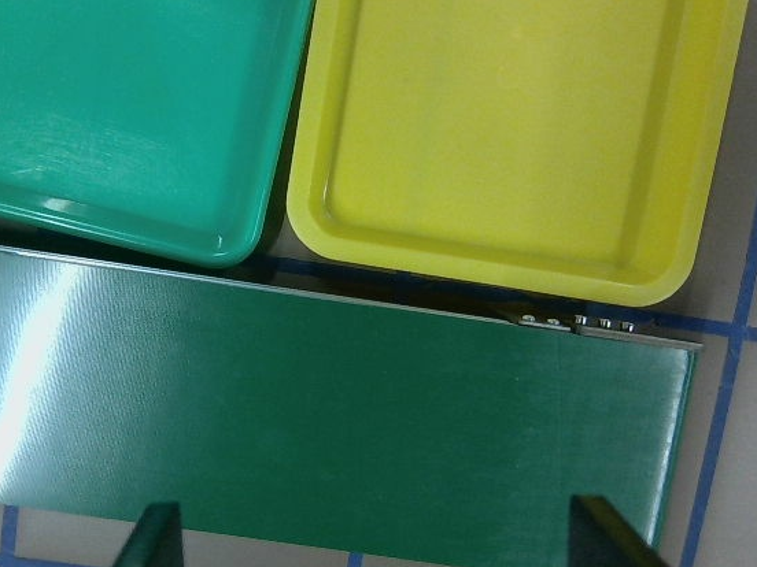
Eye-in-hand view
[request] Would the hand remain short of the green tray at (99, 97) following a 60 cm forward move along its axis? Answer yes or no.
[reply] No.
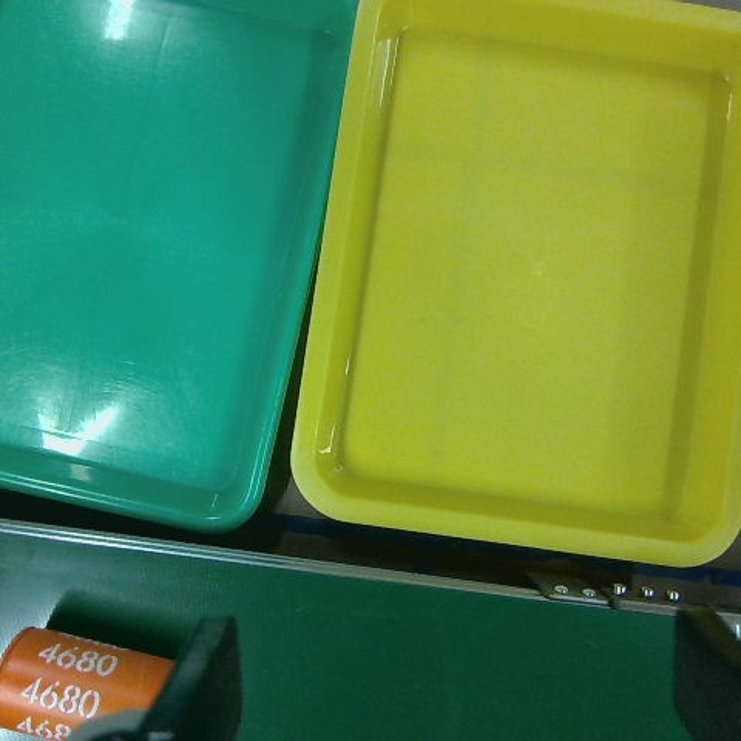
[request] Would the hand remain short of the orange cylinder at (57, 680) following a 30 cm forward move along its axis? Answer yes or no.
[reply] No.
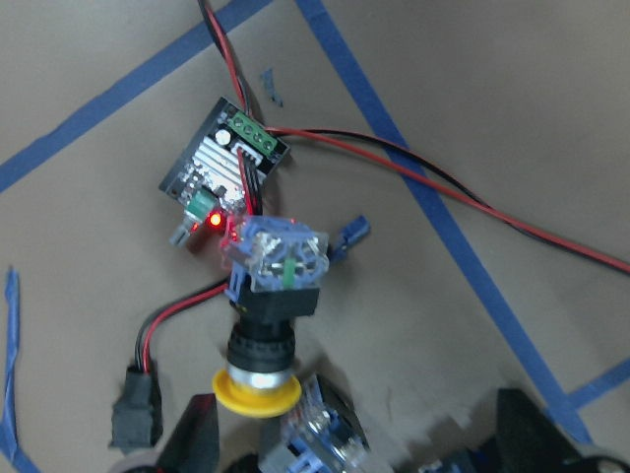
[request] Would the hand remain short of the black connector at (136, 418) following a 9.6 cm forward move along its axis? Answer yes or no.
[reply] No.
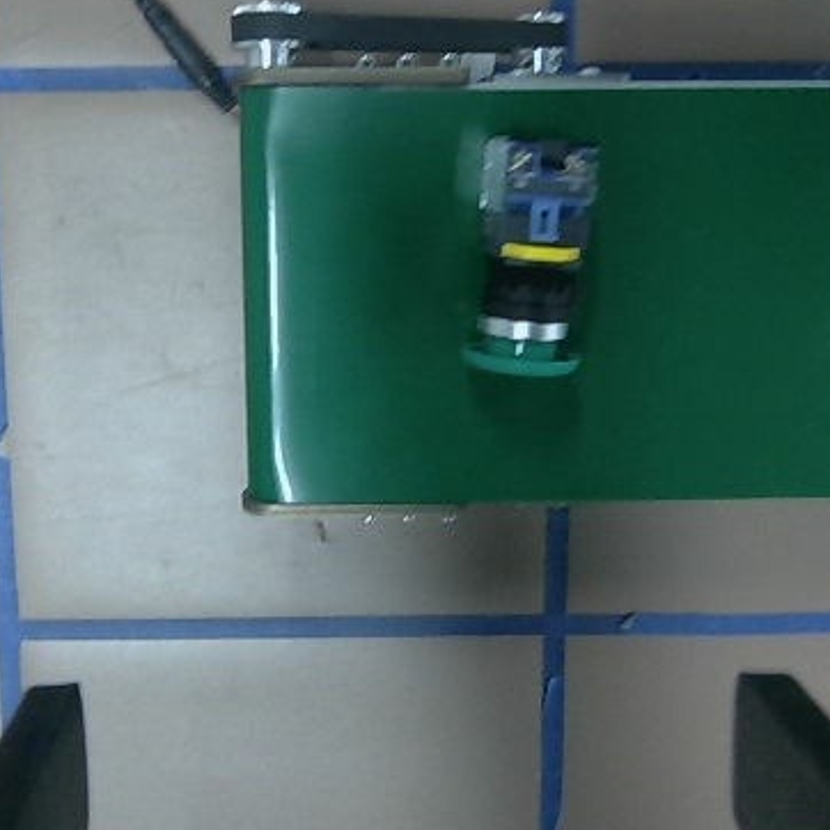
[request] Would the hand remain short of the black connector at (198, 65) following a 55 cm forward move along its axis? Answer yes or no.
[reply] No.
